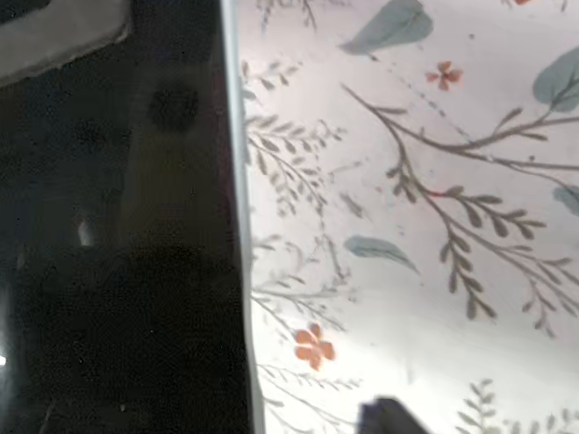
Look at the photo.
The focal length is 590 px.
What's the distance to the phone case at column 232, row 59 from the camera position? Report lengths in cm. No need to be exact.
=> Roughly 12 cm
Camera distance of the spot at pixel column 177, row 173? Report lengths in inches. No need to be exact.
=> Roughly 5 in
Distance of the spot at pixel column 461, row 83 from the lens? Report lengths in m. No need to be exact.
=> Roughly 0.23 m
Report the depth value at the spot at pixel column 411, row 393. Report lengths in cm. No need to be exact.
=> Roughly 22 cm
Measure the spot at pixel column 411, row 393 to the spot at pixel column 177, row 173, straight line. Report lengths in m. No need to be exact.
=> Roughly 0.13 m
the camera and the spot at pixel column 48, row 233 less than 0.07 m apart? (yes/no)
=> No
